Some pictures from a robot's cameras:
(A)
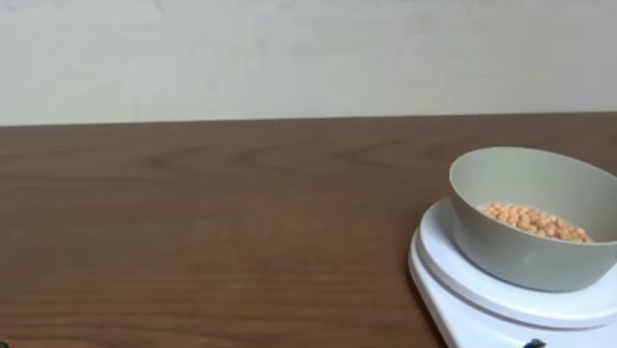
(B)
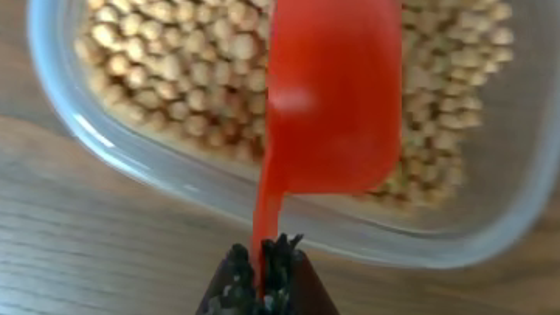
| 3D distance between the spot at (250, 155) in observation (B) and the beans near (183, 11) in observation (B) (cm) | 5 |
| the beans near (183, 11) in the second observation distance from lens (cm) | 14 |
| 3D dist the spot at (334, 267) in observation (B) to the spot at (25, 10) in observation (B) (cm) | 16 |
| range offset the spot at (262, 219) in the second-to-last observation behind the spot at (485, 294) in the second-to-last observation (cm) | 12 |
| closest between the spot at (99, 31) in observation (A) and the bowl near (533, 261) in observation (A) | bowl near (533, 261) in observation (A) |
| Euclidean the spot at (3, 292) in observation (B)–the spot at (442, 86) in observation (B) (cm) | 18 |
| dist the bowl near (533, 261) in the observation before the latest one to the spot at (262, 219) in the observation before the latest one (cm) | 22 |
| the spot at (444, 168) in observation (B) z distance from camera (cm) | 18 |
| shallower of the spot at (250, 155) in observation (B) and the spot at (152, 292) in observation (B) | spot at (250, 155) in observation (B) |
